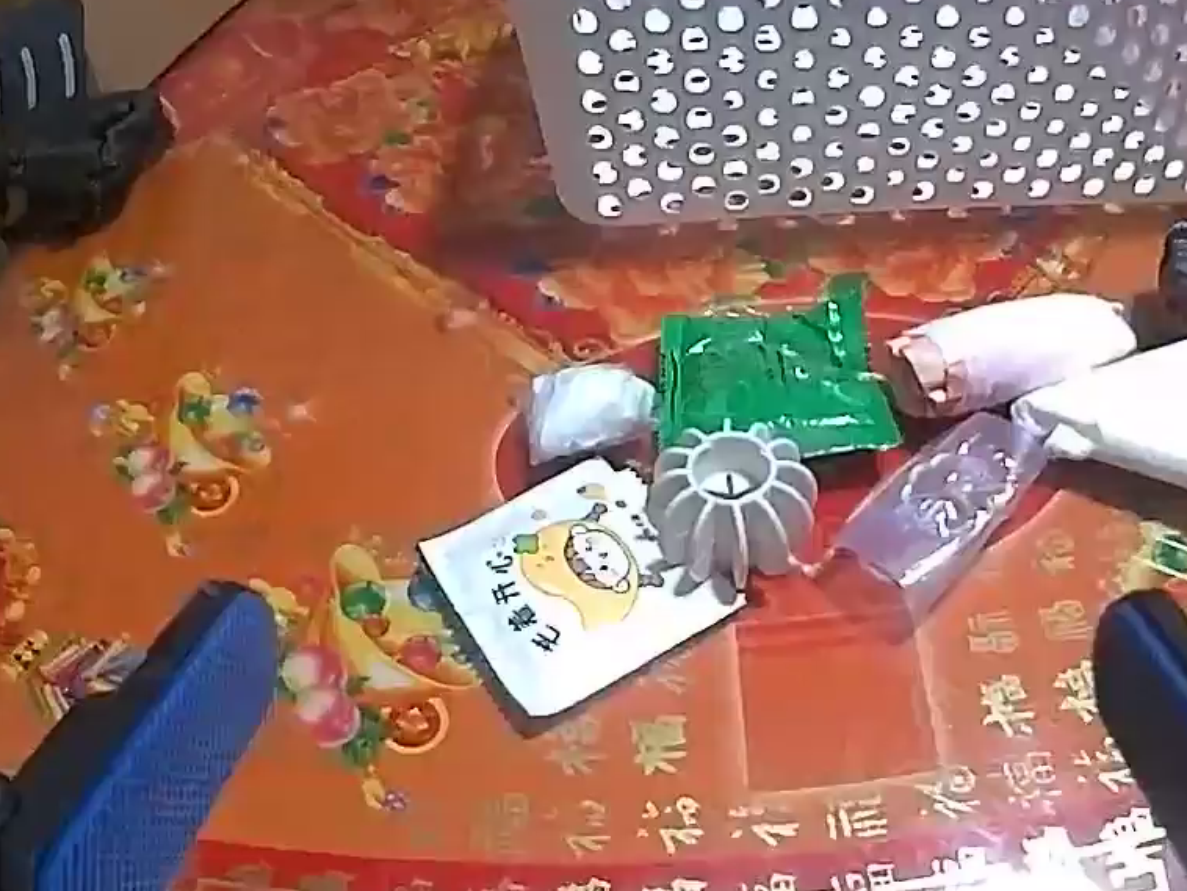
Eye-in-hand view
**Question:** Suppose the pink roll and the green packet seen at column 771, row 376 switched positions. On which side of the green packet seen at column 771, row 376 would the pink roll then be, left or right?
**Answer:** Left

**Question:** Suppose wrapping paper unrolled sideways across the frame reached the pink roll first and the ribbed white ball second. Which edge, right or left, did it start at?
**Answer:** Right

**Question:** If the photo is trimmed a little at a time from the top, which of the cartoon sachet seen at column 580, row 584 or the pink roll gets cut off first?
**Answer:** The pink roll

